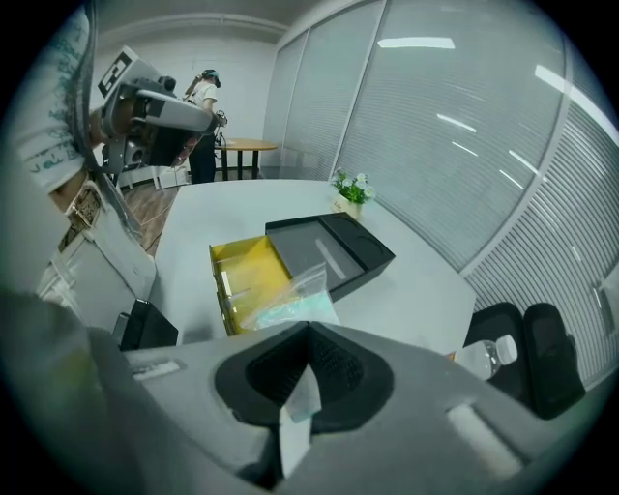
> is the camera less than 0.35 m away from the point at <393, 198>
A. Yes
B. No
B. No
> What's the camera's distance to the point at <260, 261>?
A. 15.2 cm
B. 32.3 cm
B. 32.3 cm
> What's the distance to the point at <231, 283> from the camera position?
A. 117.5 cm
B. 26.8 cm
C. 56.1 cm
B. 26.8 cm
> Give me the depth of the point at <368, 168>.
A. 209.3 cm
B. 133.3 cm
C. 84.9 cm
C. 84.9 cm
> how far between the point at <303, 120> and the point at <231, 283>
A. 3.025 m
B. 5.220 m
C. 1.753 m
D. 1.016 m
C. 1.753 m
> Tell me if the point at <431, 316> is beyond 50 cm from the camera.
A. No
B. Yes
A. No
